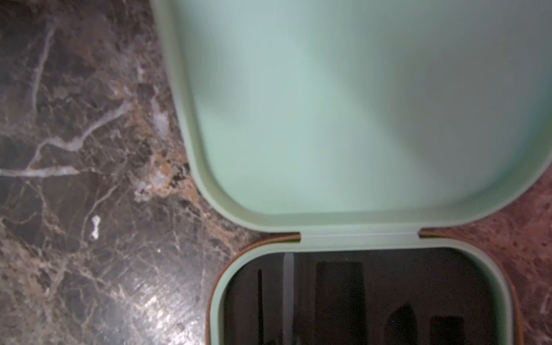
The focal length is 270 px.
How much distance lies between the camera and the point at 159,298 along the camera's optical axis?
0.11 m

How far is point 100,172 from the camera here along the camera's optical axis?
0.377ft

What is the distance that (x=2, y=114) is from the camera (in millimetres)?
118

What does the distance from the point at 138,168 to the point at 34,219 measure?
49 millimetres

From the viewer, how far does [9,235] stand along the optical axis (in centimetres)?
11.4

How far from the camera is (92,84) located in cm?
11.9

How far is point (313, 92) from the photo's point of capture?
85 mm

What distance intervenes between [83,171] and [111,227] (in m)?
0.03

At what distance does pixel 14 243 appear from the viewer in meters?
0.11

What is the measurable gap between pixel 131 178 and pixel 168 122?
0.03 m

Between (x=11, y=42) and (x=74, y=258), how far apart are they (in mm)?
89

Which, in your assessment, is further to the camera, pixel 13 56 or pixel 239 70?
pixel 13 56

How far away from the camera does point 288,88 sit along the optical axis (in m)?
0.09

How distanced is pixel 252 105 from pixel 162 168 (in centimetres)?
5.1

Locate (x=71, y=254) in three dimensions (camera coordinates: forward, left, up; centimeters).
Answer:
(11.2, 8.7, -3.3)

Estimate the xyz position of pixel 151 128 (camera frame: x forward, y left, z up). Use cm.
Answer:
(11.6, 5.2, 1.6)

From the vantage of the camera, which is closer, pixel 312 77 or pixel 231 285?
pixel 312 77

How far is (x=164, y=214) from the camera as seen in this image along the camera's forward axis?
0.11 m

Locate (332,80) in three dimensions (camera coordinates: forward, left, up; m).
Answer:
(0.084, -0.017, 0.026)
